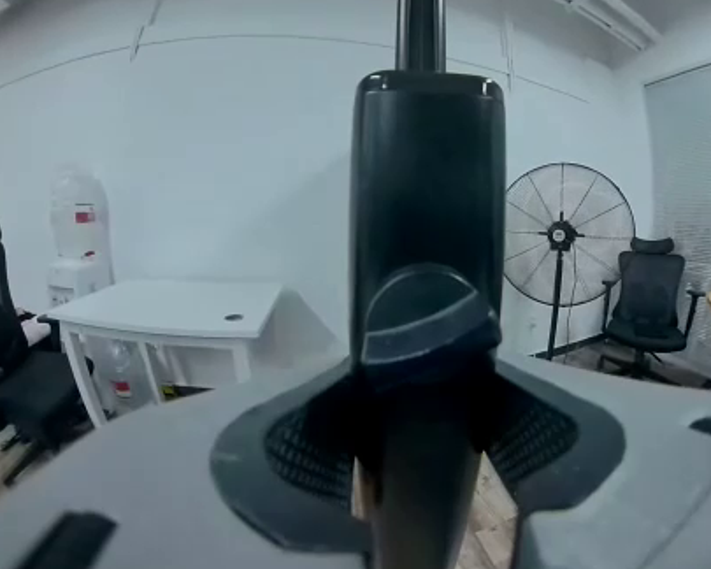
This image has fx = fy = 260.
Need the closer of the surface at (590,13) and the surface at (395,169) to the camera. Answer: surface at (395,169)
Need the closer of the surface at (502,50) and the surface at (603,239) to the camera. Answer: surface at (603,239)
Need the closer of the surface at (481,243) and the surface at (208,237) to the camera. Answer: surface at (481,243)
